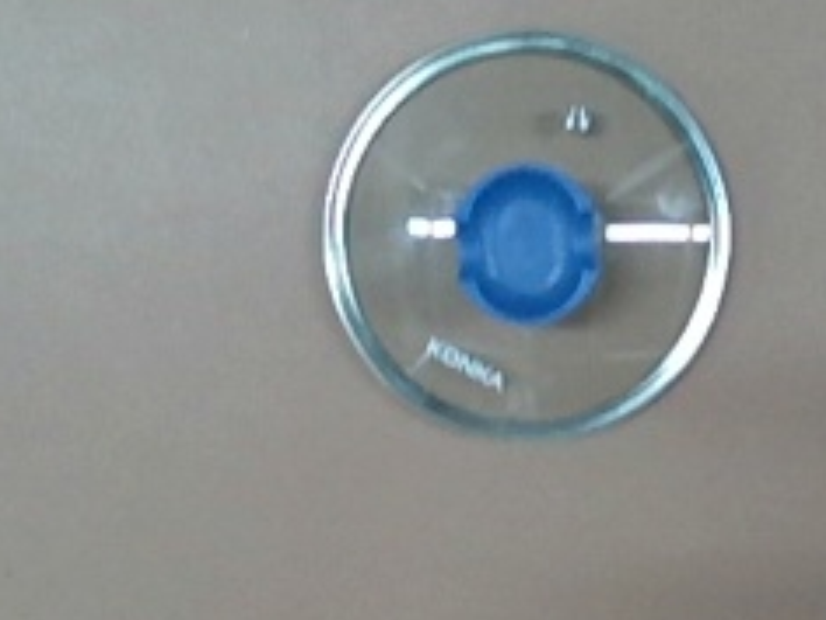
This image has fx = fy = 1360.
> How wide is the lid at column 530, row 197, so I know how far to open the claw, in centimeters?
17.2 centimeters or so.
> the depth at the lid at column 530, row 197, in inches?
About 20.9 inches.
